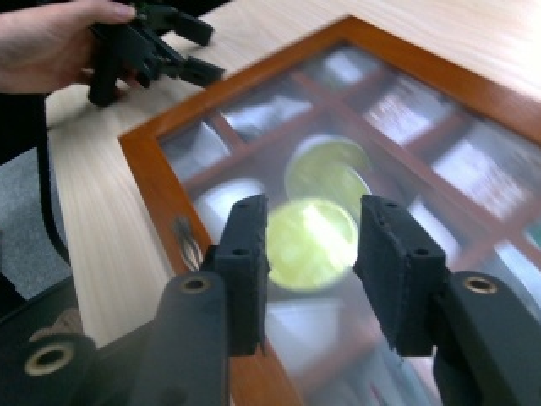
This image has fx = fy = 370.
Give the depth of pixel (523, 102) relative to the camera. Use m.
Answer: 0.189
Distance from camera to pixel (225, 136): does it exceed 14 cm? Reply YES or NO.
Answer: YES.
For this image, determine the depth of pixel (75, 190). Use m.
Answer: 0.332
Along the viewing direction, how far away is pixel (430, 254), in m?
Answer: 0.071
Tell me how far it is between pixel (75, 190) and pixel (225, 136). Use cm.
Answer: 17.5
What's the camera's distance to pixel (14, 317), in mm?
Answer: 444
